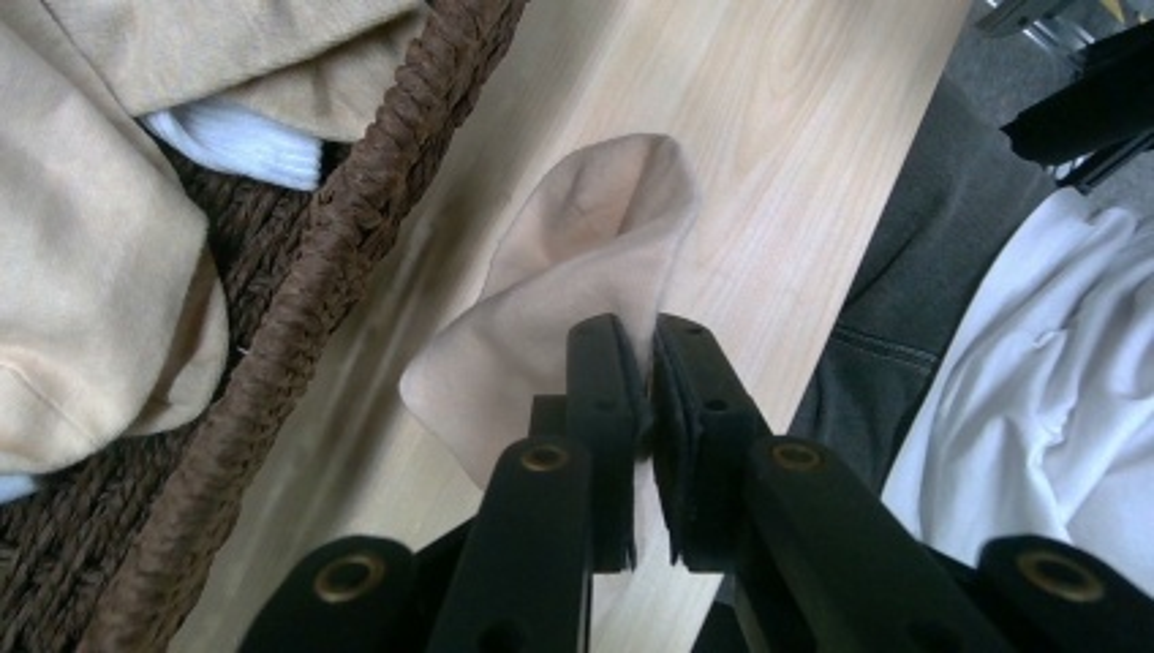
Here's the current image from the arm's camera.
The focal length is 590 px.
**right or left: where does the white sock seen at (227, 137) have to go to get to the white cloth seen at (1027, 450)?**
right

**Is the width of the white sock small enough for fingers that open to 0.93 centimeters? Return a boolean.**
false

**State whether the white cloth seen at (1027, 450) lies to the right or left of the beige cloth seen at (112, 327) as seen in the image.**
right

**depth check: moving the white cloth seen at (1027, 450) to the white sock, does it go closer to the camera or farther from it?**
closer

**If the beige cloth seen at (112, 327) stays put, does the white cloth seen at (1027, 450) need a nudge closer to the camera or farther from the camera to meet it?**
closer

